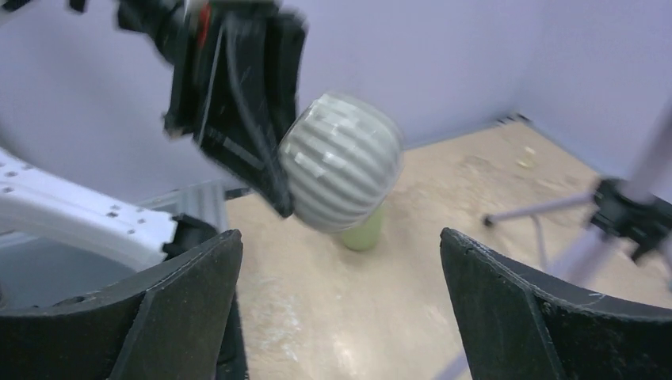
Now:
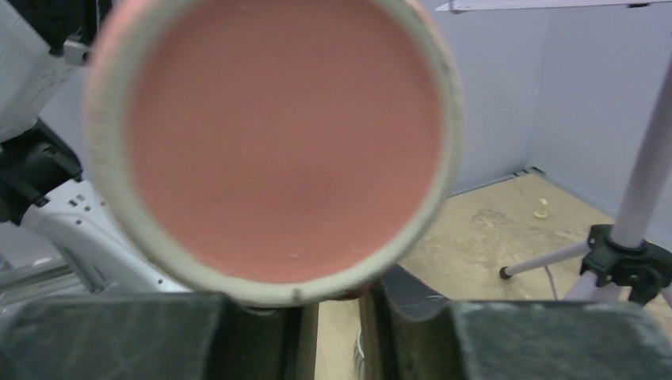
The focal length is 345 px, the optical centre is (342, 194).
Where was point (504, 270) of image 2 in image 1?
[488, 217]
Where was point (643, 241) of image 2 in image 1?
[654, 198]
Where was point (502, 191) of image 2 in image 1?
[488, 139]
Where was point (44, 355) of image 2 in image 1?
out of view
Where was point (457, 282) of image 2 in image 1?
[441, 228]
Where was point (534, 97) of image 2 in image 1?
[530, 40]
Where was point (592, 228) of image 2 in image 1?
[602, 182]
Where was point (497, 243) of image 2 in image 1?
[481, 191]
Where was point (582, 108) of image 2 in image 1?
[579, 53]
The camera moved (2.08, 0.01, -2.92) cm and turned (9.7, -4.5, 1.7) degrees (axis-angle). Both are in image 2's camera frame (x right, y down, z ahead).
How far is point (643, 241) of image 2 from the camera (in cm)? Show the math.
Match in image 1: (654, 198)
Lens distortion: small
With the camera's turn undone = (654, 198) rotated by (-9.7, 4.5, -1.7) degrees = (713, 249)
Shift in x = 713 - 643 = 70 px
Pixels from centre = 713 - 342 = 371 px
Depth = (focal length · move right - pixels from centre · move ahead) / shift = (345 · 2.08 - 371 · (-2.92)) / 70 = (717.6 - (-1083.32)) / 70 = 1800.92 / 70 = 25.7 cm
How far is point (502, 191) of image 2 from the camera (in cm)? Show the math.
Match in image 1: (488, 139)
Lens distortion: small
With the camera's turn undone = (488, 139) rotated by (-9.7, 4.5, -1.7) degrees = (518, 192)
Shift in x = 518 - 502 = 16 px
Pixels from centre = 518 - 342 = 176 px
Depth = (focal length · move right - pixels from centre · move ahead) / shift = (345 · 2.08 - 176 · (-2.92)) / 16 = (717.6 - (-513.92)) / 16 = 1231.52 / 16 = 77.0 cm
